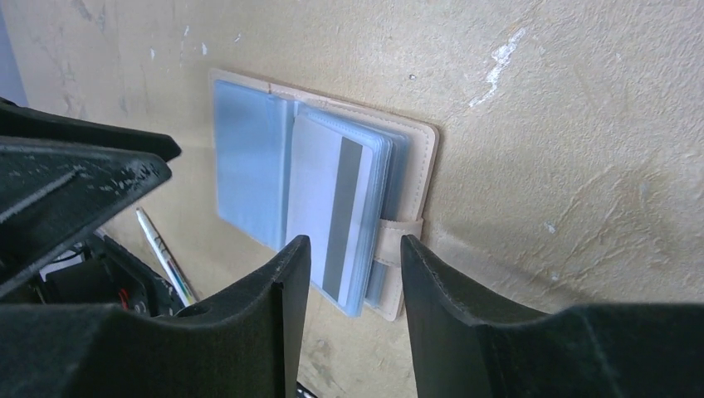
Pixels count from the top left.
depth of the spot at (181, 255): 13.4 inches.
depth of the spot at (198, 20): 8.8 inches.
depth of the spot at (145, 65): 11.0 inches.
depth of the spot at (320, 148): 6.7 inches.
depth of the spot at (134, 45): 11.1 inches.
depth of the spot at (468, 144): 5.6 inches.
